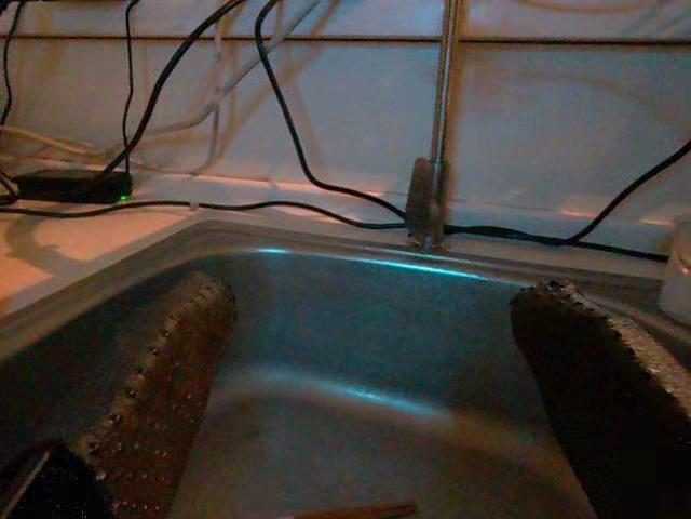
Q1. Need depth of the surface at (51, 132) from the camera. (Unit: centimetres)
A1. 58.6

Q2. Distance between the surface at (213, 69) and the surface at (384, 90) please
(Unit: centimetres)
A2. 19.4

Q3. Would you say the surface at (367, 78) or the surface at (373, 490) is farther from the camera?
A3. surface at (367, 78)

